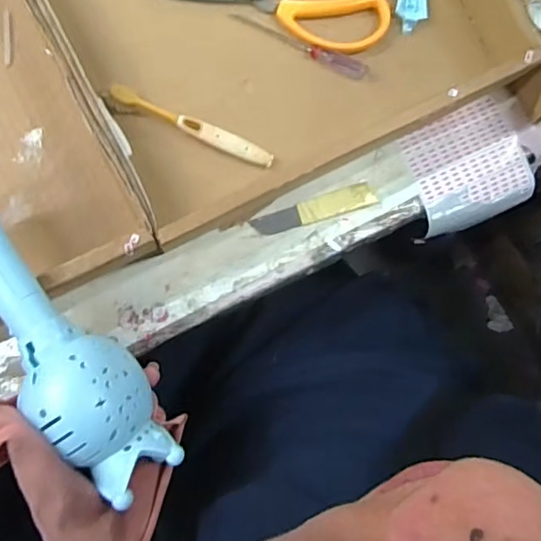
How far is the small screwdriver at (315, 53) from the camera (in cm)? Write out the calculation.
Opposite edges: (230, 16), (368, 74)
True size across the view ≈ 12.5 cm
Size in the image = √((368 − 230)² + (74 − 16)²) = 150 px
Focal length ≈ 540 px
Depth = focal length × true size ÷ size in the image = 540 × 12.5 ÷ 150 = 45.0 cm
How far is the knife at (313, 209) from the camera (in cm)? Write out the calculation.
Opposite edges: (253, 229), (372, 192)
True size across the view ≈ 10.4 cm
Size in the image = √((372 − 253)² + (229 − 192)²) = 125 px
Depth = focal length × true size ÷ size in the image = 540 × 10.4 ÷ 125 = 44.9 cm
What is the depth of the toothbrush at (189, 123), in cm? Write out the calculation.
Opposite edges: (108, 90), (273, 162)
True size across the view ≈ 14.3 cm
Size in the image = √((273 − 108)² + (162 − 90)²) = 180 px
Depth = focal length × true size ÷ size in the image = 540 × 14.3 ÷ 180 = 42.9 cm
